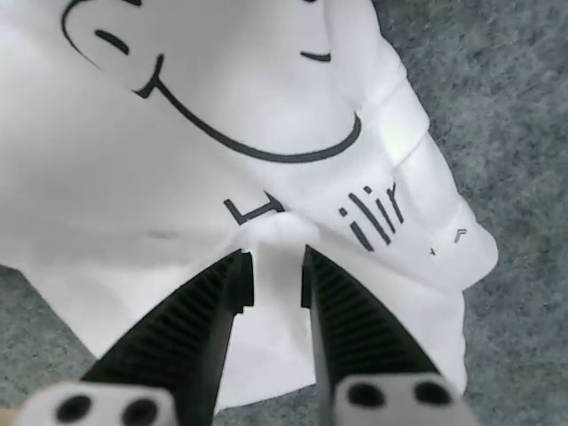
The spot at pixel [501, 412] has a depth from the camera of 202 mm.
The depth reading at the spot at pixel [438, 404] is 73 mm.
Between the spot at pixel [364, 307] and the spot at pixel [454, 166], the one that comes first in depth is the spot at pixel [364, 307].
